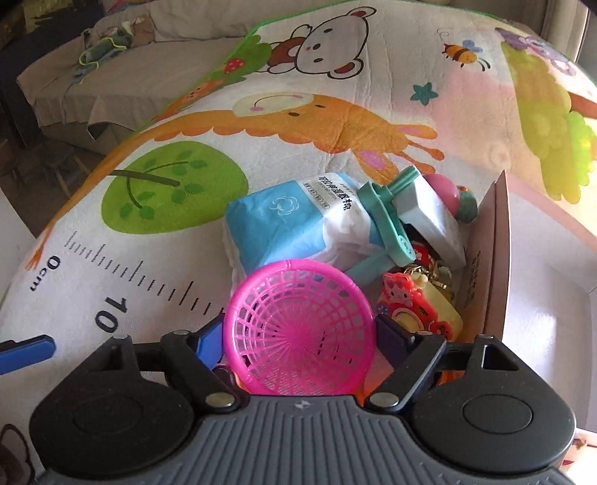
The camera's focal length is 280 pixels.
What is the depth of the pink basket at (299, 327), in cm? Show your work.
Real span ≈ 6.7 cm
Edge pixels: (223, 327), (374, 327)
Span in the image = 374 - 223 = 151 px
Depth = focal length × real span / span in the image = 280 × 6.7 / 151 = 12.4 cm
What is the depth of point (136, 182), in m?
0.251
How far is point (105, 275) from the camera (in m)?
0.186
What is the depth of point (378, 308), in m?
0.176
